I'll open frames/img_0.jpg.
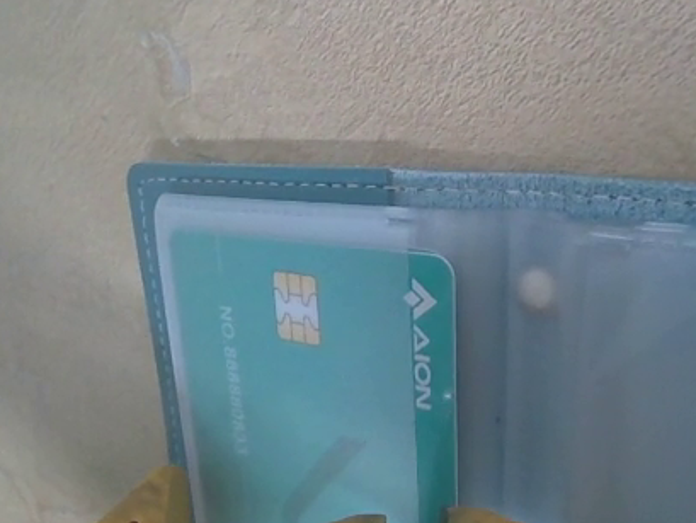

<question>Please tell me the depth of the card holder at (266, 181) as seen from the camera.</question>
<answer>~109 millimetres</answer>
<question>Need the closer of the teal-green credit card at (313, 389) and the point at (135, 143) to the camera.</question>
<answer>the teal-green credit card at (313, 389)</answer>
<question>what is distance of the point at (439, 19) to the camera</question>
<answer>~91 millimetres</answer>
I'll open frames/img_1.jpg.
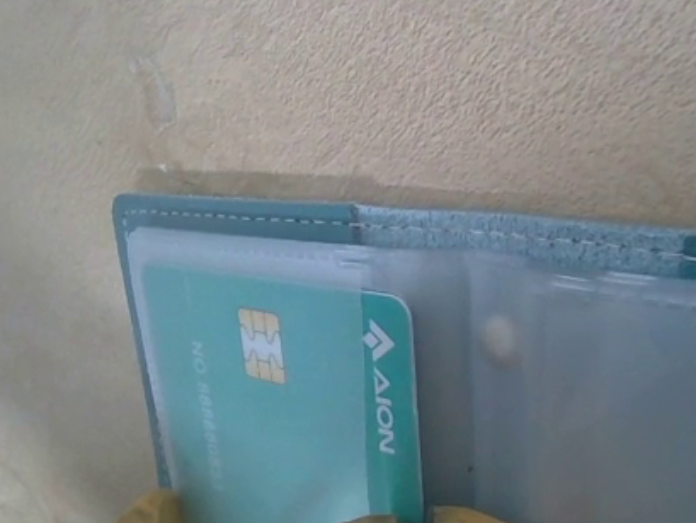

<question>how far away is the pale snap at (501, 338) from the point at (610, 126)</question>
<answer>~27 millimetres</answer>
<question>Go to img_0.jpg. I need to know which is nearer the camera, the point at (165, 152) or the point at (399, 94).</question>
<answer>the point at (399, 94)</answer>
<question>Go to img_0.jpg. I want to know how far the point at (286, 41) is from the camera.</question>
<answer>~108 millimetres</answer>
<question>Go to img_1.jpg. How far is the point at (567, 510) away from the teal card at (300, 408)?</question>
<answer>~40 millimetres</answer>
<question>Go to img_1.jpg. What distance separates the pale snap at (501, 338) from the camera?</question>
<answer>~78 millimetres</answer>
